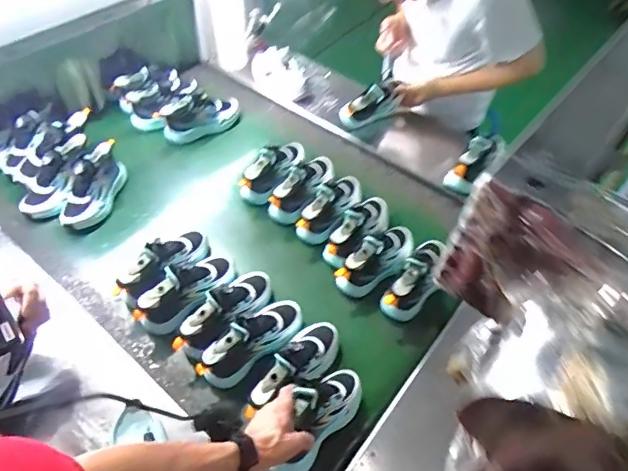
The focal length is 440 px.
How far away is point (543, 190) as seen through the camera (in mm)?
215

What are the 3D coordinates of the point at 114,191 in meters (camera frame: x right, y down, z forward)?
(-0.483, -0.107, 1.066)

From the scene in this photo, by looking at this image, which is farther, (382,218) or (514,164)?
(382,218)

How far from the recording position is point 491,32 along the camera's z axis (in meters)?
1.104

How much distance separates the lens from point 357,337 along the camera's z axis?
35.57 inches

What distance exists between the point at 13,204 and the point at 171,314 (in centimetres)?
52.9

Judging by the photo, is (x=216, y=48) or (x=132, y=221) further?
(x=216, y=48)

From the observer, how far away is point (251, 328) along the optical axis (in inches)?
30.92

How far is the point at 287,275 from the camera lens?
101.4cm

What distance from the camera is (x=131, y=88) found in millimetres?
1226

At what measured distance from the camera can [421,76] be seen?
4.135 ft

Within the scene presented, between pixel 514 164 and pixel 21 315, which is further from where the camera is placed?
pixel 21 315

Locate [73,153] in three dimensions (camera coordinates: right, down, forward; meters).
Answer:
(-0.582, -0.200, 1.067)

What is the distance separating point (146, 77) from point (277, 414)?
0.978 metres

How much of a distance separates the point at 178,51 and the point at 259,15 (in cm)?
27.9

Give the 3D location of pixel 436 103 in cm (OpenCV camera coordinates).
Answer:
(35.6, -38.4, 128.5)

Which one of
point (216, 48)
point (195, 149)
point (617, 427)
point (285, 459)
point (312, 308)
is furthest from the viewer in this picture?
point (216, 48)

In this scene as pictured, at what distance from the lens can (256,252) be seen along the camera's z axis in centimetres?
107.7

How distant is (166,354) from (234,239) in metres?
0.339

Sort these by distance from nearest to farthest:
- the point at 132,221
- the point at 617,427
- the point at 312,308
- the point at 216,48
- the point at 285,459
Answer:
the point at 617,427 → the point at 285,459 → the point at 312,308 → the point at 132,221 → the point at 216,48

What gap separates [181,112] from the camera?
3.793 feet

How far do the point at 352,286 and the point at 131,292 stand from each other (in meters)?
0.438

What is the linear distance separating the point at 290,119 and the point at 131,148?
0.447 metres
